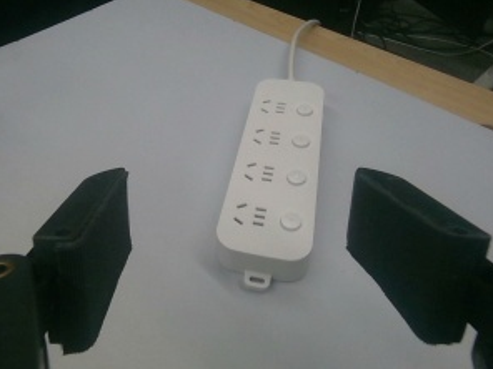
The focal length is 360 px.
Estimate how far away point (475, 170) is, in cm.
32.1
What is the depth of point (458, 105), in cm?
40.3
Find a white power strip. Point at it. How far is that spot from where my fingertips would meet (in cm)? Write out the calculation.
Where the fingertips would meet: pixel (228, 190), depth ≈ 11.2 cm
White power strip: pixel (275, 183), depth ≈ 28.1 cm
Forward = object depth − fingertip depth = 28.1 − 11.2 = 16.9 cm
Right of the fingertips ≈ 5.0 cm
Down from the fingertips ≈ 0.5 cm
Straight-line distance = √(forward² + right² + down²) = √(16.9² + 5.0² + 0.5²) = 17.6 cm
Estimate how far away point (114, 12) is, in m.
0.572
